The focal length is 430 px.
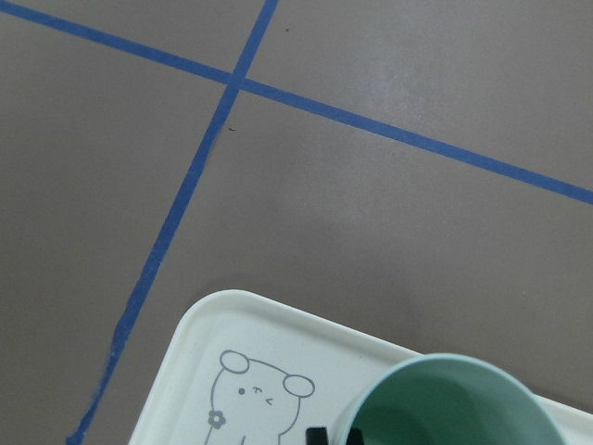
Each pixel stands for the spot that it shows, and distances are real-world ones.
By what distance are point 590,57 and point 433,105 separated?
0.145 meters

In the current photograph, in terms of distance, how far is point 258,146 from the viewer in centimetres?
30.8

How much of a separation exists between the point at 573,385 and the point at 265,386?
7.86 inches

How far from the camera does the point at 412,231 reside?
29.8 cm

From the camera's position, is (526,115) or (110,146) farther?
(526,115)

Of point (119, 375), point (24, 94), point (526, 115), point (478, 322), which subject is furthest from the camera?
point (526, 115)

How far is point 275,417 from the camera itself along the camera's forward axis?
25.8cm

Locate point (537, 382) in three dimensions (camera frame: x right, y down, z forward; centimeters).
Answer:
(15.6, 10.5, 27.6)

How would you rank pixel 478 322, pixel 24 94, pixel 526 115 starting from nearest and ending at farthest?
pixel 478 322, pixel 24 94, pixel 526 115

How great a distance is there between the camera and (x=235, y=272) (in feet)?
0.929

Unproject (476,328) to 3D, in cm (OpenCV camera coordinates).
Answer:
(11.9, 7.1, 28.3)

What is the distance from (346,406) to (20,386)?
0.648 feet

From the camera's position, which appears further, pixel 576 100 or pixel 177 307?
pixel 576 100

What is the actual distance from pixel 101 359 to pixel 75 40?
0.767 ft

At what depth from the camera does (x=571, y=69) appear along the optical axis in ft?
1.122

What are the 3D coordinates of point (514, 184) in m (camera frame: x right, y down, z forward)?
(0.159, -0.026, 0.312)

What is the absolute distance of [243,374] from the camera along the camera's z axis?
26.3 cm

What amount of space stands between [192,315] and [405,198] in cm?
16.5

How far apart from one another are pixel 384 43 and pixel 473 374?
0.865 feet

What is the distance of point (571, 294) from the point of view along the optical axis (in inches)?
11.54

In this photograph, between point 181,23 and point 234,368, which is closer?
point 234,368

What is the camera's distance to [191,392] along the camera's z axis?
25.9 cm

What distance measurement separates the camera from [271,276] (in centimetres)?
28.4
